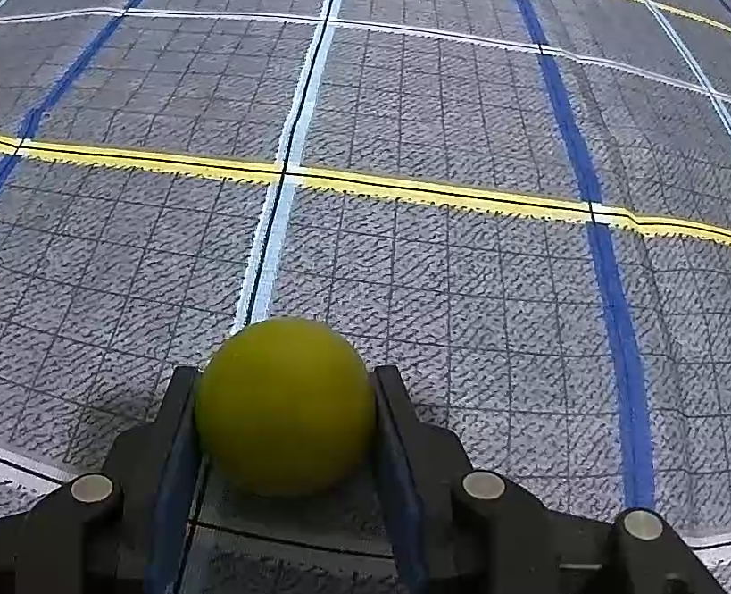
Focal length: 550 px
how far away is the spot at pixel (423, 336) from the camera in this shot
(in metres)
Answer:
0.14
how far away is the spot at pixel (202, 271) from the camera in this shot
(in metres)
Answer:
0.15
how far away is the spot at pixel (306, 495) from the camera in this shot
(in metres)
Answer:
0.11
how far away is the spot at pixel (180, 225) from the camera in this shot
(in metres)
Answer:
0.16
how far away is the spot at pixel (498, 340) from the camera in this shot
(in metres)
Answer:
0.14
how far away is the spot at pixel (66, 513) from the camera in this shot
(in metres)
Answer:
0.07
